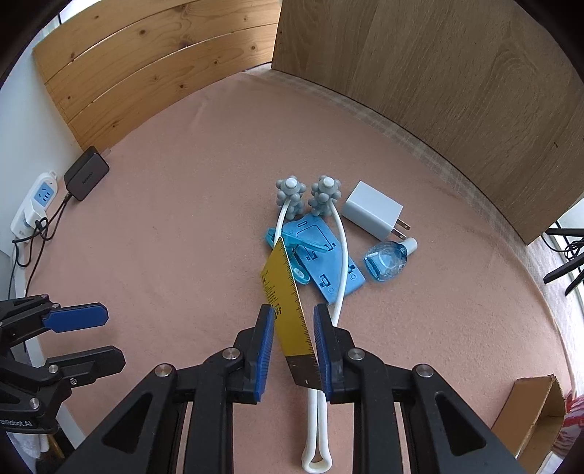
Q1. depth check: the point at [289, 406] vs the point at [212, 118], which is farther
A1. the point at [212, 118]

Q2. Please tell me whether the point at [442, 185] or the point at [380, 313] is farther from the camera.
A2. the point at [442, 185]

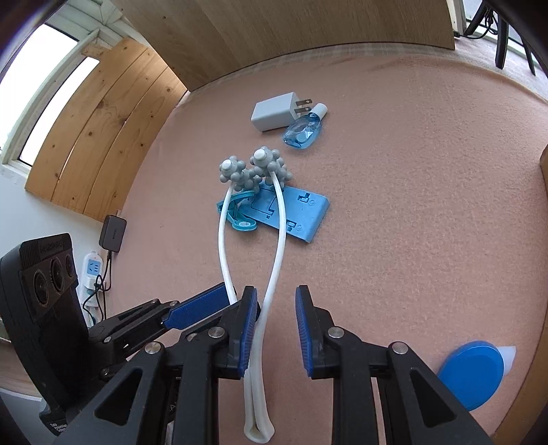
Q3. depth check: the point at [183, 316] vs the point at [132, 160], which is farther
A3. the point at [132, 160]

Q4. Please tell me whether the point at [181, 204] or the point at [433, 161] is farther from the camera.
A4. the point at [181, 204]

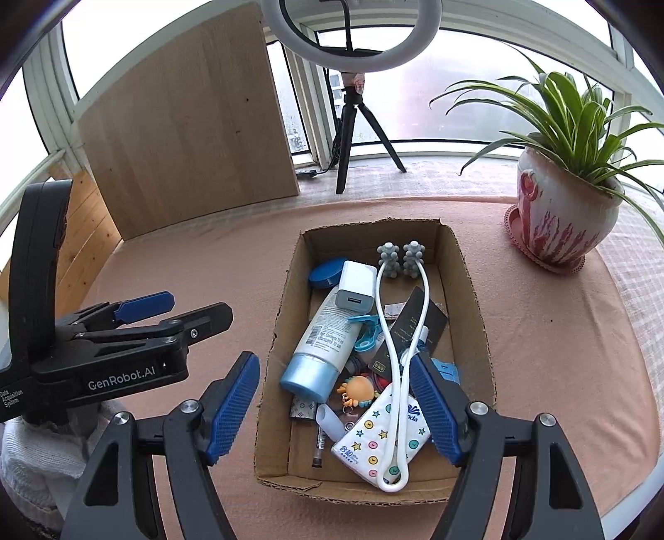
Q5. depth check: the point at [247, 167] vs the point at [180, 400], which is farther
A5. the point at [247, 167]

Q6. Please tell me whether the point at [551, 246] or the point at [286, 74] is farther from the camera.
A6. the point at [286, 74]

